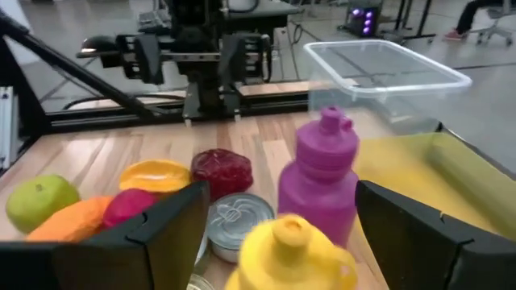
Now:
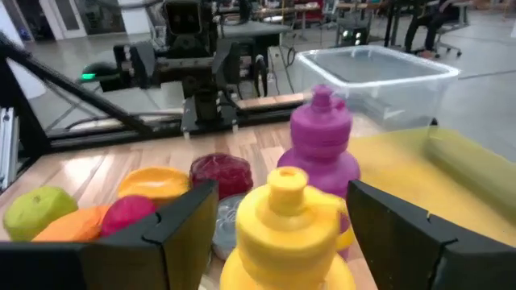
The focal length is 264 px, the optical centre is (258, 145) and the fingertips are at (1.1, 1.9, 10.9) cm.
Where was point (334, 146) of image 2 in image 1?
[338, 170]
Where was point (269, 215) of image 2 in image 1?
[271, 263]
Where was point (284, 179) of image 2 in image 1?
[289, 232]
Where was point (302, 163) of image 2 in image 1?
[304, 180]
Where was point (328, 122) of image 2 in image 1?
[334, 146]
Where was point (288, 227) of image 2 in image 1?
[290, 278]
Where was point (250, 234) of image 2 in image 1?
[252, 282]
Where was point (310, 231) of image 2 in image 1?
[313, 285]
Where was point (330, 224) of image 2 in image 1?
[331, 276]
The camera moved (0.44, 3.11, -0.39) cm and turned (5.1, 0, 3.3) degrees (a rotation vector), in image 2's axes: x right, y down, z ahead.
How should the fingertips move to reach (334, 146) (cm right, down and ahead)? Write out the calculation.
Match in image 1: (338, 170)
Lens distortion: small
With the camera's turn undone = (338, 170) rotated by (-5.1, 0, -3.3) degrees = (341, 189)
Parallax in y = 189 - 146 = 43 px
Pixels from centre = 189 - 145 = 44 px
Depth = (focal length × move down - pixels from centre × move ahead) / parallax = (264 × 3.11 - 44 × (-0.39)) / 43 = (821.04 - (-17.16)) / 43 = 838.2 / 43 = 19.5 cm
Right of the camera = (x - centre x) × depth / focal length = (334 - 258) × 19.5 / 264 = 5.6 cm
Down from the camera = (y - centre y) × depth / focal length = (146 - 145) × 19.5 / 264 = 0.1 cm
From the fingertips = (right, down, depth) - fingertips = (5.6, 0.1, 19.5) - (1.1, 1.9, 10.9) = (4.5, -1.8, 8.6) cm
Between the fingers? no
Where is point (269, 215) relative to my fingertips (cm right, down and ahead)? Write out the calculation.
Match in image 1: (271, 263)
Lens distortion: small
With the camera's turn undone = (271, 263) rotated by (-5.1, 0, -3.3) degrees = (279, 291)
Parallax in y = 291 - 215 = 76 px
Pixels from centre = 291 - 145 = 146 px
Depth = (focal length × move down - pixels from centre × move ahead) / parallax = (264 × 3.11 - 146 × (-0.39)) / 76 = (821.04 - (-56.94)) / 76 = 877.98 / 76 = 11.6 cm
Right of the camera = (x - centre x) × depth / focal length = (269 - 258) × 11.6 / 264 = 0.5 cm
Down from the camera = (y - centre y) × depth / focal length = (215 - 145) × 11.6 / 264 = 3.1 cm
From the fingertips = (right, down, depth) - fingertips = (0.5, 3.1, 11.6) - (1.1, 1.9, 10.9) = (-0.6, 1.2, 0.7) cm
Between the fingers? maybe
